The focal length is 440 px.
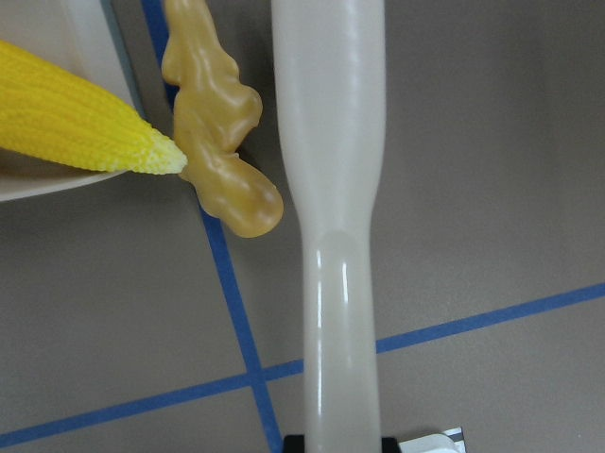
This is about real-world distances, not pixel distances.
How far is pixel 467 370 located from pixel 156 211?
232mm

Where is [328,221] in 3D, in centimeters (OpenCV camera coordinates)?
(0.8, -0.1, 13.7)

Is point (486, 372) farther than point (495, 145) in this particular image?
Yes

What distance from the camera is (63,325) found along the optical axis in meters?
0.27

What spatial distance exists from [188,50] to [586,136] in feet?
0.79

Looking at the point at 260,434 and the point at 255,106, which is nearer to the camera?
the point at 255,106

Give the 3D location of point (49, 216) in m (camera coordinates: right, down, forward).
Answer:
(-0.149, -0.005, 0.256)

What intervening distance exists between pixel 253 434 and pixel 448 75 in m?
0.27

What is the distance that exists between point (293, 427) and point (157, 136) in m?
0.21

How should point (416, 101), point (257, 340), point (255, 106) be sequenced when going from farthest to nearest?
point (257, 340) → point (416, 101) → point (255, 106)

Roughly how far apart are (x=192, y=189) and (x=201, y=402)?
0.14 m

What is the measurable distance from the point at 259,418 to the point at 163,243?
5.40 inches

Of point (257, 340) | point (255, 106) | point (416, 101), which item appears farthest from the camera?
point (257, 340)

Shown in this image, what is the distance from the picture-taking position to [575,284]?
29.3cm

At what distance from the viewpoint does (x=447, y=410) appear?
1.013ft

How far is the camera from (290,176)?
0.14m

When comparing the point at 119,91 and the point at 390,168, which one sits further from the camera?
the point at 390,168

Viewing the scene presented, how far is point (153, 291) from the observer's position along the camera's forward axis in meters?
0.27

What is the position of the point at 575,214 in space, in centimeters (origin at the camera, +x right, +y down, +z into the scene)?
(17.5, -0.7, 28.1)

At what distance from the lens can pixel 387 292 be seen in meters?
0.28

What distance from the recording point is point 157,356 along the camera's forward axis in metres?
0.28

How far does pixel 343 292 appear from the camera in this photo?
0.441ft

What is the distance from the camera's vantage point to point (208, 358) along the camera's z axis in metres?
0.29
